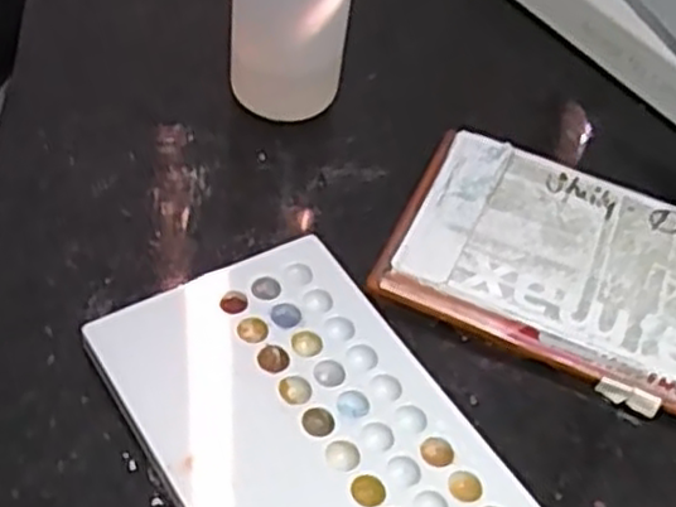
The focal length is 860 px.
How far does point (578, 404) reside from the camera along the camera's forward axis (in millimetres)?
301

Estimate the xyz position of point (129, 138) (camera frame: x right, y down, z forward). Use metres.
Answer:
(-0.089, -0.048, 0.360)

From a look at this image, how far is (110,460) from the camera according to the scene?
26.4cm

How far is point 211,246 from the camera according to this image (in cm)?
32.7

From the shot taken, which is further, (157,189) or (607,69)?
(607,69)

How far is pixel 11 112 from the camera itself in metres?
0.357

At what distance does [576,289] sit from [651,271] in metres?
0.032

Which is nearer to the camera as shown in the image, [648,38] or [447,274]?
[447,274]

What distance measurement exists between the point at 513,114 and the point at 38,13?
22.6 centimetres

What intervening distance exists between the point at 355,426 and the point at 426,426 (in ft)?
0.076

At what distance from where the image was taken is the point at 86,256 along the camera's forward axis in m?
0.316

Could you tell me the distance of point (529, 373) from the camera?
1.006 ft

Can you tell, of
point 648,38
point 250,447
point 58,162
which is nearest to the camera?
point 250,447

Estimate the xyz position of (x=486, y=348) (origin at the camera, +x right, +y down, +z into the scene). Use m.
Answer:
(0.052, 0.035, 0.311)

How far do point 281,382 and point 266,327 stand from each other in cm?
2.2

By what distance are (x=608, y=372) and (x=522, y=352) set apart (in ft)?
0.095

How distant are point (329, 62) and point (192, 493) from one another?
19.0 cm

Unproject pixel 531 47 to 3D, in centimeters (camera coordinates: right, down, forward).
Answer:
(9.0, -9.7, 43.0)

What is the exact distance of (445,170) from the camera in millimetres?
348

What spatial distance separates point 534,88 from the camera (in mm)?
413

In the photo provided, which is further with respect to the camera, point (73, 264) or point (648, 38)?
point (648, 38)

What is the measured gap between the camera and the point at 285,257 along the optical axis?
0.314 m

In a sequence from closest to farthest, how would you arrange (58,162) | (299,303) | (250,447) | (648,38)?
1. (250,447)
2. (299,303)
3. (58,162)
4. (648,38)
